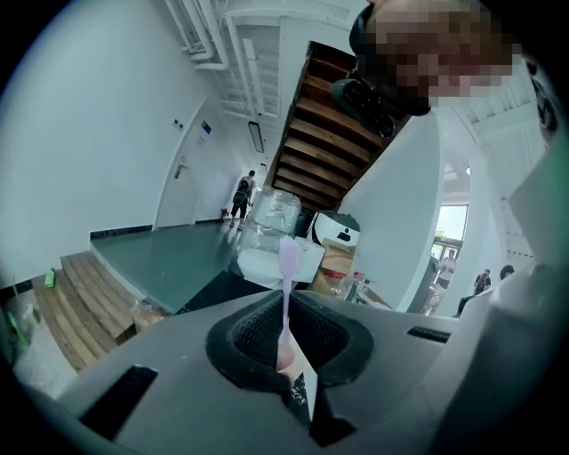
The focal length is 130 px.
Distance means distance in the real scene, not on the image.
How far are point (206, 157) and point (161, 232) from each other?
162.9 centimetres

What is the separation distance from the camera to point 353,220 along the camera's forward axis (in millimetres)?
1521

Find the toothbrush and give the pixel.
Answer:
[286,279]

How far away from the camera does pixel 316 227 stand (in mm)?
1615

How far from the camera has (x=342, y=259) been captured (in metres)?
1.226

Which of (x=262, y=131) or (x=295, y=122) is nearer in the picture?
(x=295, y=122)

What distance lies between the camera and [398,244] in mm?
1037

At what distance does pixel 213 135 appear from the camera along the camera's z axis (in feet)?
7.042

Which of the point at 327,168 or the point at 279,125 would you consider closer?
the point at 327,168

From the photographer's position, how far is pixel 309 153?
1847 mm

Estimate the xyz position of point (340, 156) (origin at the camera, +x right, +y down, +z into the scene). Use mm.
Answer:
(876, -1076, 1861)

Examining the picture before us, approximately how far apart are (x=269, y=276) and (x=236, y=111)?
2971 millimetres

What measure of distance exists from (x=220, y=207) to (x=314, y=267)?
3.490 metres

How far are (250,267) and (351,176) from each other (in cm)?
208.8

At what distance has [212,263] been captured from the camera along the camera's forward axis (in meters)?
1.581

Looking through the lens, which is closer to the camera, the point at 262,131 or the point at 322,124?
the point at 322,124

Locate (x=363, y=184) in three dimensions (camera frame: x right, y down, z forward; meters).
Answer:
(1.292, -0.685, 1.972)

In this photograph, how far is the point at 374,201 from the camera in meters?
1.591
